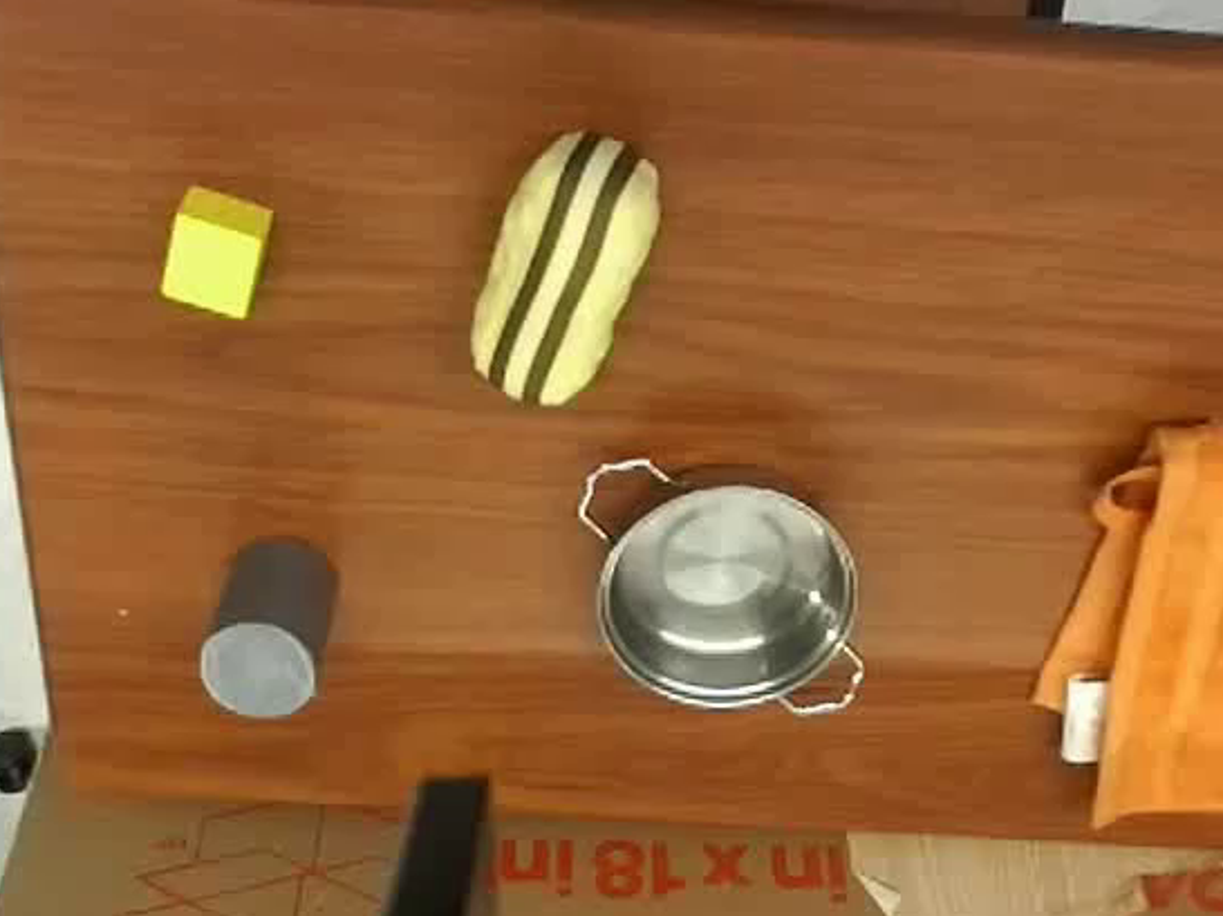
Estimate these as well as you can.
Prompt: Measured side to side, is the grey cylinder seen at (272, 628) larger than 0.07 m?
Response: No

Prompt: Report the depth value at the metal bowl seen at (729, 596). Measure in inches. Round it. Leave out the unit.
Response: 26

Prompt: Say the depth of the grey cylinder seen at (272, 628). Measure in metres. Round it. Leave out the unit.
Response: 0.62

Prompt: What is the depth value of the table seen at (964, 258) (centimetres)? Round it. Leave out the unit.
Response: 58

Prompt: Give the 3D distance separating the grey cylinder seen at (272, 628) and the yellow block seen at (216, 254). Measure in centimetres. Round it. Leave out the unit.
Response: 14

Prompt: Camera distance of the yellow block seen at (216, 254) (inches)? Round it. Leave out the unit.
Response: 22

